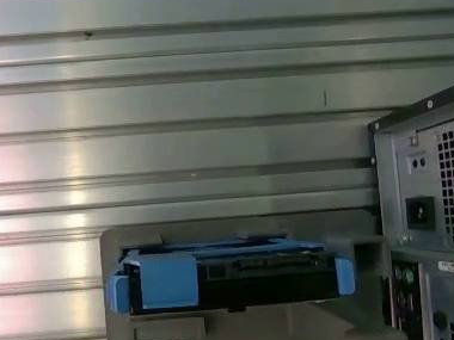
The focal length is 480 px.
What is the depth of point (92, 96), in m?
0.384
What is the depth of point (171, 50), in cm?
38.7
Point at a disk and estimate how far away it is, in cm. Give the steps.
Position in the image: (258, 278)
Opposite edges: (109, 285), (353, 265)
Apparent span = √((353 − 109)² + (285 − 265)²) = 245 px
Physical span ≈ 11.2 cm
Depth = focal length × physical span / apparent span = 480 × 11.2 / 245 = 21.9 cm
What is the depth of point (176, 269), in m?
0.218
